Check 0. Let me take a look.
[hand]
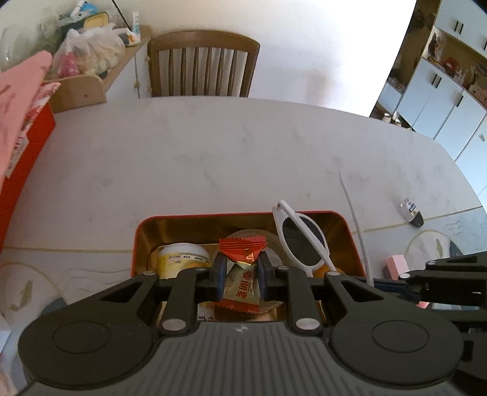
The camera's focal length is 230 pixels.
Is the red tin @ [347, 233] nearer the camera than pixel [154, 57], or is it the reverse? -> The red tin @ [347, 233]
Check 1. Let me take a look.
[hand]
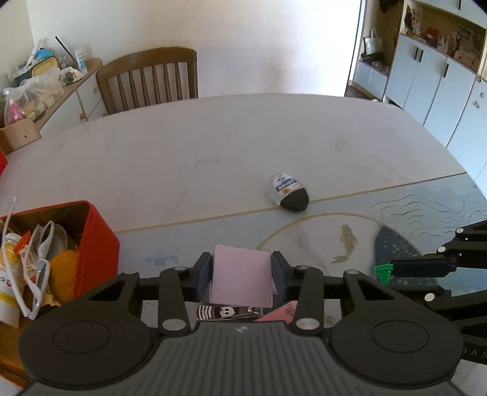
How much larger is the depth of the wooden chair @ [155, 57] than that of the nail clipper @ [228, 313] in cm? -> 59.7cm
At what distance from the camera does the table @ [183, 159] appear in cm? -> 30.7cm
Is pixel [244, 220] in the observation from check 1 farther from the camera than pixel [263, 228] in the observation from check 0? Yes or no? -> Yes
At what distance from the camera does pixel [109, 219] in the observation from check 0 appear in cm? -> 22.9cm
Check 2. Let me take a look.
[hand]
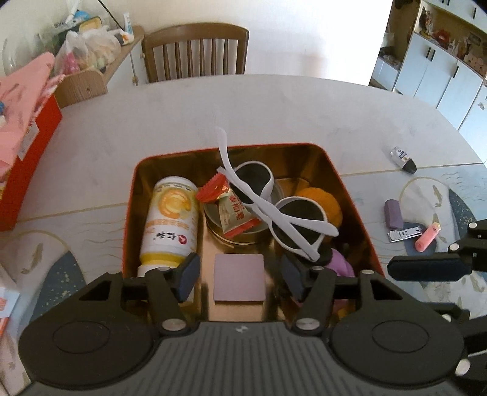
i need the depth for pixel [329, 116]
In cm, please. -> 36.1cm
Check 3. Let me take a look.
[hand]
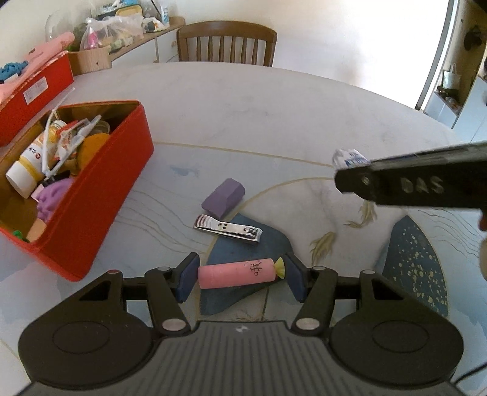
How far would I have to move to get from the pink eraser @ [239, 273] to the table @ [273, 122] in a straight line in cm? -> 22.0cm
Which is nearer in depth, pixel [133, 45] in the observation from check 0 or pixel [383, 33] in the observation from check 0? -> Pixel [133, 45] in the observation from check 0
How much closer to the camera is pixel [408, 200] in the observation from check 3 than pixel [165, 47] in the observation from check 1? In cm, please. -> 68.9cm
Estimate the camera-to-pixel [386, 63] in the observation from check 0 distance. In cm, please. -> 93.2cm
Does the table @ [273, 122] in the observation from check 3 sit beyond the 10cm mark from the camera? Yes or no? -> Yes
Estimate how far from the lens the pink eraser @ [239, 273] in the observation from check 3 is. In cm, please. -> 14.4cm
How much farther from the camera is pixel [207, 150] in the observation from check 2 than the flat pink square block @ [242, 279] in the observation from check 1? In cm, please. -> 6.5cm
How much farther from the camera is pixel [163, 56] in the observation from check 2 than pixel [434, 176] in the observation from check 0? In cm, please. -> 40.8cm
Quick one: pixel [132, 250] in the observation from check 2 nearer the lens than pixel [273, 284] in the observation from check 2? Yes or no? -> Yes
